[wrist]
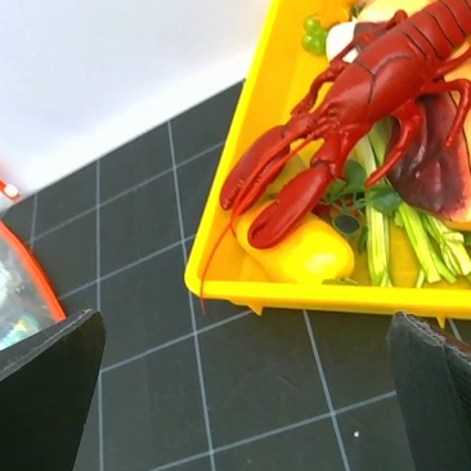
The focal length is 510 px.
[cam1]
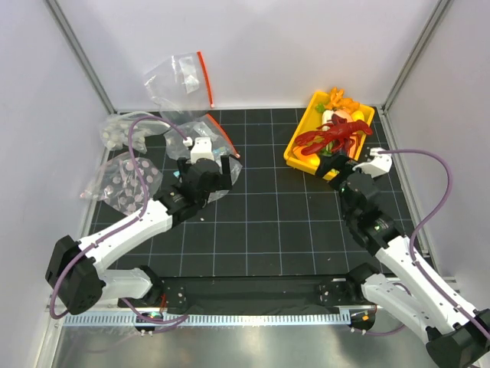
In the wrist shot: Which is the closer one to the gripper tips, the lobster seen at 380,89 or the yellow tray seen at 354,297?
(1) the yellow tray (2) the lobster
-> (1)
